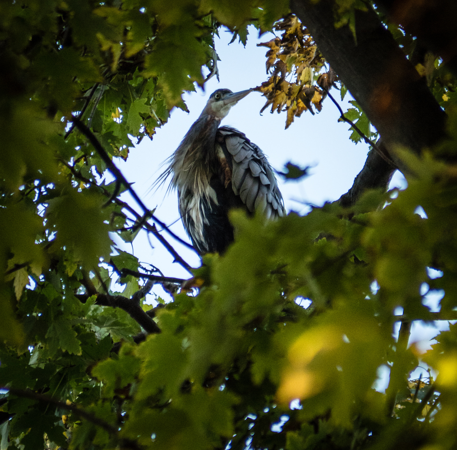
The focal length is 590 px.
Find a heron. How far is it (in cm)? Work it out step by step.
Location: (219, 176)
Edges: (219, 89), (221, 253)
Span in the image = √((221 - 219)² + (253 - 89)²) = 164 px
Physical span ≈ 70.0 cm
Distance = focal length · physical span / span in the image = 590 · 70.0 / 164 = 251.8 cm
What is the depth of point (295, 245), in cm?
114.1
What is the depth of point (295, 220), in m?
1.142
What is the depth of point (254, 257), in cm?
112.6
